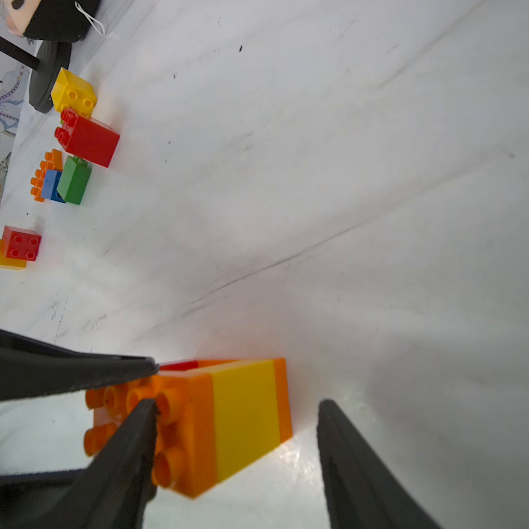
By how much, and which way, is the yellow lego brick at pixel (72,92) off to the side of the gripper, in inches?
left: 6.8 in

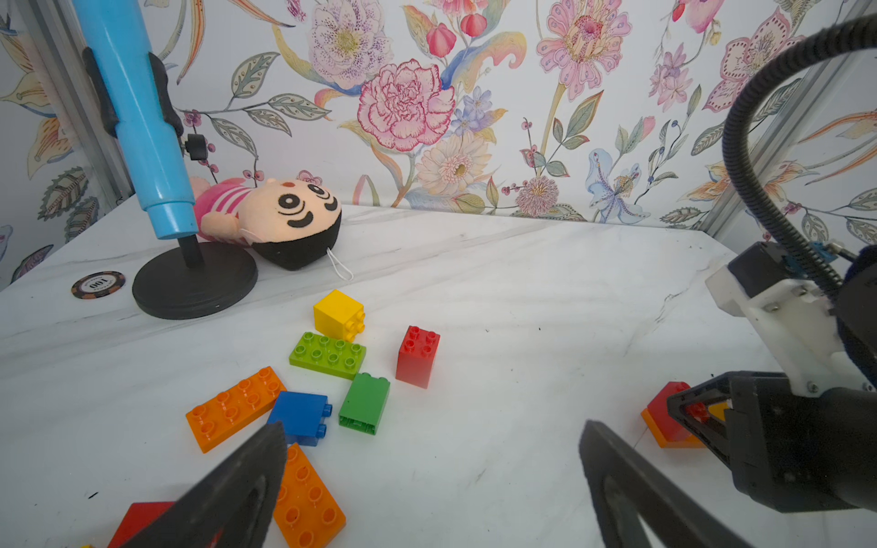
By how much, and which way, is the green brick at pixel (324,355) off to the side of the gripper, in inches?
left: 4.1 in

